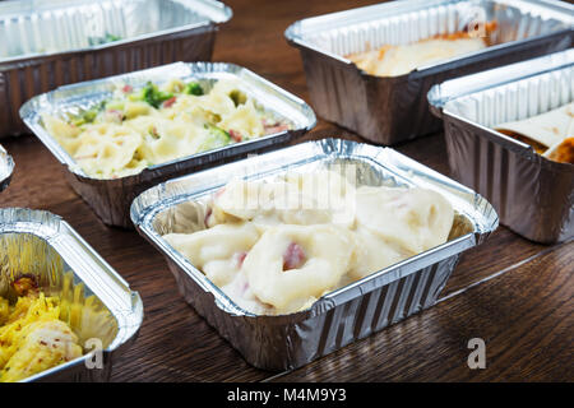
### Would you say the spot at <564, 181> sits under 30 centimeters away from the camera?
no

